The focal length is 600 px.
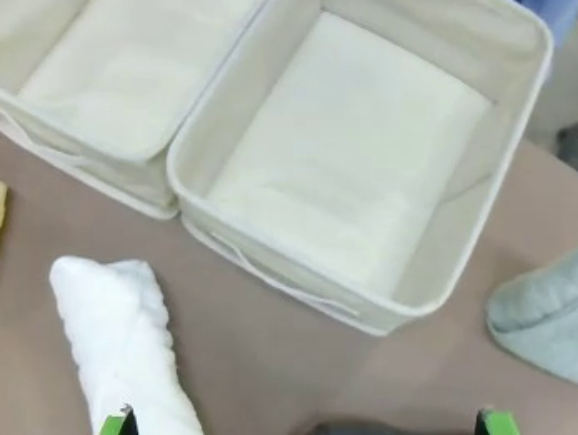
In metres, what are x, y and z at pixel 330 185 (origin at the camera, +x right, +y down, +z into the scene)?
(0.038, -0.029, 0.559)

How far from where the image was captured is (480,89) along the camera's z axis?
593 millimetres

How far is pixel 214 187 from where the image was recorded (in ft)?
1.80

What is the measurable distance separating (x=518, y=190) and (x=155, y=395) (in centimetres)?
39.7

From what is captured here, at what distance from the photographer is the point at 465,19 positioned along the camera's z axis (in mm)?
509

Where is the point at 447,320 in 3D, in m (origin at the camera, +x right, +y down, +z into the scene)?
(0.147, 0.094, 0.542)

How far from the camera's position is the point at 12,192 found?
0.54 metres

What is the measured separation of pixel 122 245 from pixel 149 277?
0.235 feet

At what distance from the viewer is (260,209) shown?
547 millimetres

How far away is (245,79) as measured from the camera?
487mm

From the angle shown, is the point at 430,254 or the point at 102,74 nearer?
the point at 430,254

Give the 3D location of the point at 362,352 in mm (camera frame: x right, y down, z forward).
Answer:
(65, 120, 528)

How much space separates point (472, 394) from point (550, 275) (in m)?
0.16

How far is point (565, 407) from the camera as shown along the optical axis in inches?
20.89

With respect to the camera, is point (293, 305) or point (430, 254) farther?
point (293, 305)

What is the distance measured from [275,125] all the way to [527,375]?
339 millimetres

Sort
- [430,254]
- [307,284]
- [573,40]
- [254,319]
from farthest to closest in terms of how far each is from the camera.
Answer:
1. [573,40]
2. [254,319]
3. [430,254]
4. [307,284]

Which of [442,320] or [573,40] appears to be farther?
[573,40]

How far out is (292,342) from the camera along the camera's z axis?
20.67 inches

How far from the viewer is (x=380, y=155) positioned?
0.57m

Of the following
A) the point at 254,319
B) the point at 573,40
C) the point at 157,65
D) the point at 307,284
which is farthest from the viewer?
the point at 573,40

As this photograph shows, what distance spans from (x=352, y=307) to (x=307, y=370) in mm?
101

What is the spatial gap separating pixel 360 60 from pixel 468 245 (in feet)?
0.86
